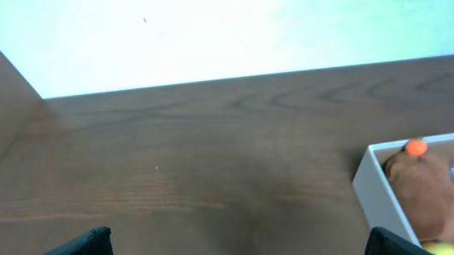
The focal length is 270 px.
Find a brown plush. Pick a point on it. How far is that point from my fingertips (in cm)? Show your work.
Where the fingertips would meet: pixel (232, 241), depth ≈ 9.5 cm
Brown plush: pixel (424, 188), depth ≈ 31.6 cm
Forward = object depth - fingertip depth = 31.6 - 9.5 = 22.1 cm
Right of the fingertips ≈ 22.9 cm
Down from the fingertips ≈ 1.5 cm
Distance = √(forward² + right² + down²) = √(22.1² + 22.9² + 1.5²) = 31.9 cm
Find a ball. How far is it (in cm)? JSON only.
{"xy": [450, 252], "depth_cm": 29.7}
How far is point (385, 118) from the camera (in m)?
0.516
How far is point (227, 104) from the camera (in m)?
0.594
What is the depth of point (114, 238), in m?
0.425
